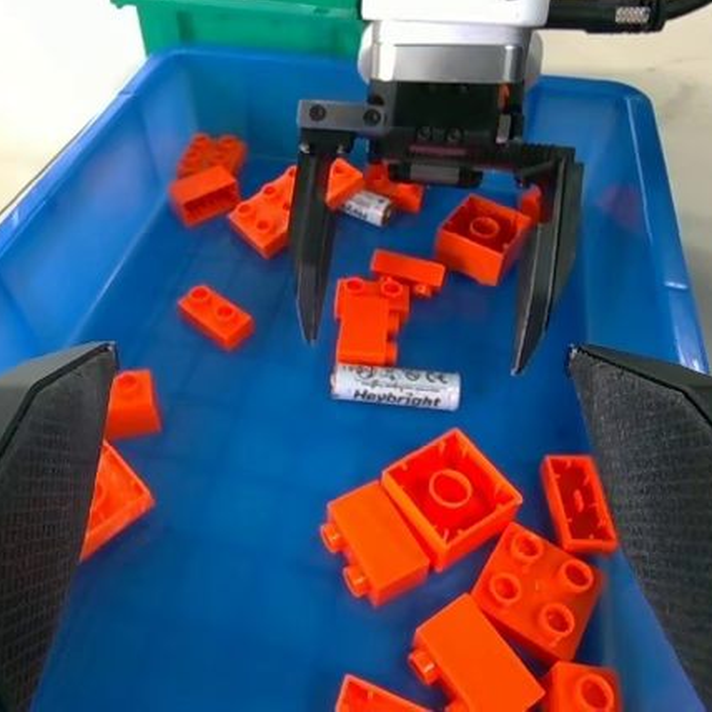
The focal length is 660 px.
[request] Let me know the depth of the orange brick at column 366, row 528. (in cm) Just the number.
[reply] 19.5
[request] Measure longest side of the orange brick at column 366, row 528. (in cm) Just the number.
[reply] 3.1
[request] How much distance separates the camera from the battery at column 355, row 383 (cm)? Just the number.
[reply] 23.8
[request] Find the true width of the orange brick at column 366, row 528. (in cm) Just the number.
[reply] 2.0
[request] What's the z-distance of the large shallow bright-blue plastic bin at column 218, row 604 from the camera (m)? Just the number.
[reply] 0.197
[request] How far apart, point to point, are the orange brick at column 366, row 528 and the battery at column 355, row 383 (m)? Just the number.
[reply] 0.058
